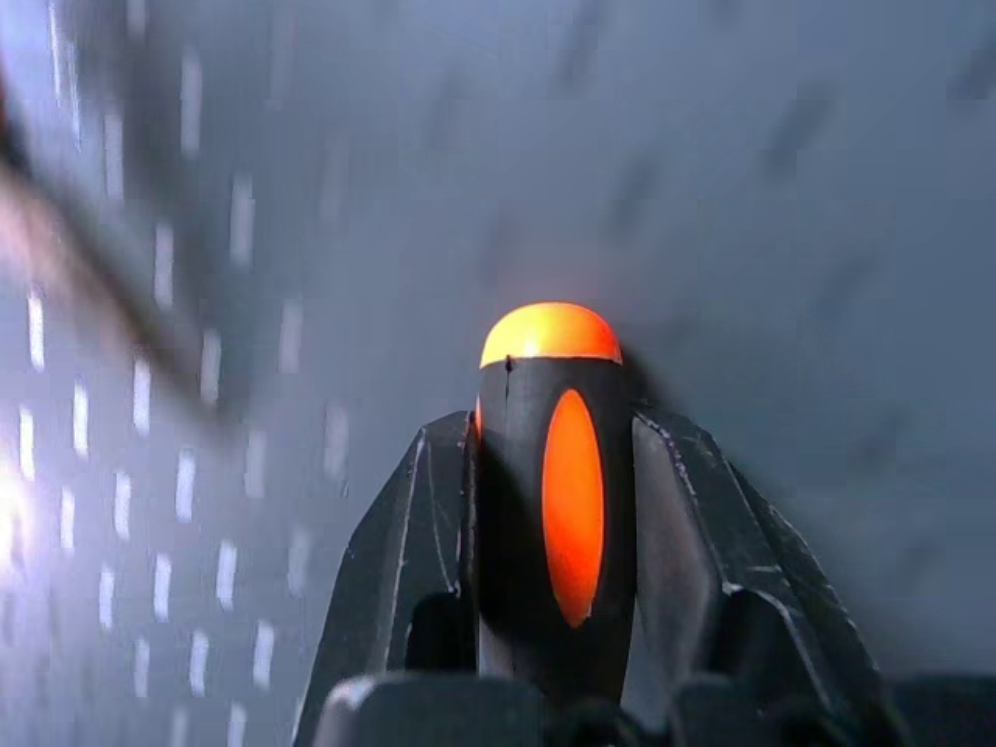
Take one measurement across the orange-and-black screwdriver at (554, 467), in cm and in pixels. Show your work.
Physical size ≈ 6.1 cm
Endpoints: (551, 304), (559, 702)
Apparent size = √((559 - 551)² + (702 - 304)²) = 398 px
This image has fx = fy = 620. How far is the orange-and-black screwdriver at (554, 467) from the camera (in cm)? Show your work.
Distance from the camera = focal length · physical size / apparent size = 620 · 6.1 / 398 = 9.5 cm
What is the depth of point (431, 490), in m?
0.08
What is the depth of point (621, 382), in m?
0.10
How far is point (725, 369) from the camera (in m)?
0.11
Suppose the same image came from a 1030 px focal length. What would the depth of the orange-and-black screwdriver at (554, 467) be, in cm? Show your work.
Distance from the camera = focal length · physical size / apparent size = 1030 · 6.1 / 398 = 15.8 cm
